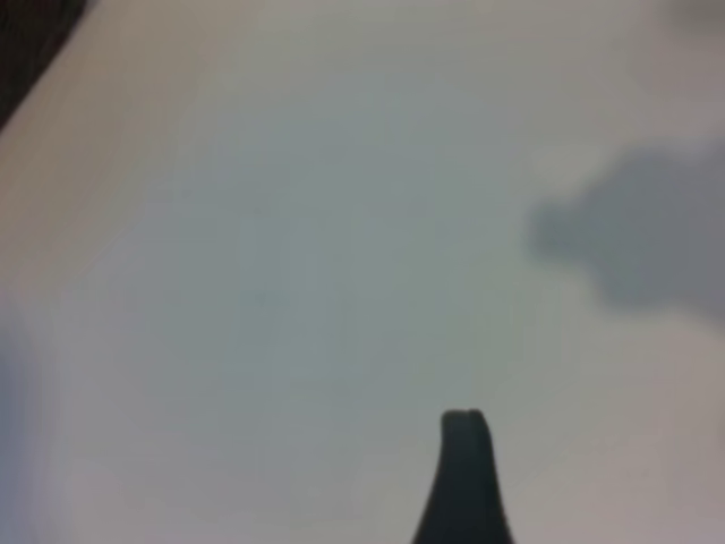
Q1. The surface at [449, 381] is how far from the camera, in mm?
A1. about 300 mm

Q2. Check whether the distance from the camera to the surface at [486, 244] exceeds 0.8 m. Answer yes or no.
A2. no

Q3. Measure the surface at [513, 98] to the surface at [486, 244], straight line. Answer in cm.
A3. about 8.7 cm

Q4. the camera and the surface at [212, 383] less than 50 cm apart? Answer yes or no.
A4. yes

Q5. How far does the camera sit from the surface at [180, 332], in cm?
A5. about 35.0 cm

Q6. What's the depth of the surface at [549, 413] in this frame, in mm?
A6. about 284 mm

